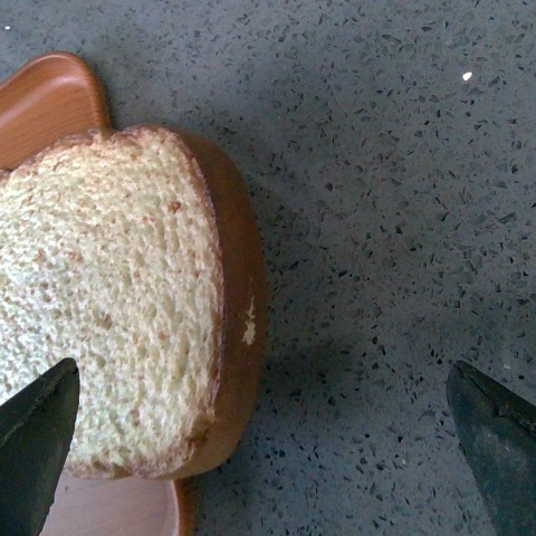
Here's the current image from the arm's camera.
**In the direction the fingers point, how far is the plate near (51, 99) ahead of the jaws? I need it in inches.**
5.5 in

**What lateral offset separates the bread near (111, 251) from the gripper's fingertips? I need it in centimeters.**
Left: 4.3 cm

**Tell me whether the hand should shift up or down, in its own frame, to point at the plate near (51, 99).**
Up

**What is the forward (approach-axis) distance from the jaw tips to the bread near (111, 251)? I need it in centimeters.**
4.3 cm

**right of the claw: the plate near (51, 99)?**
No

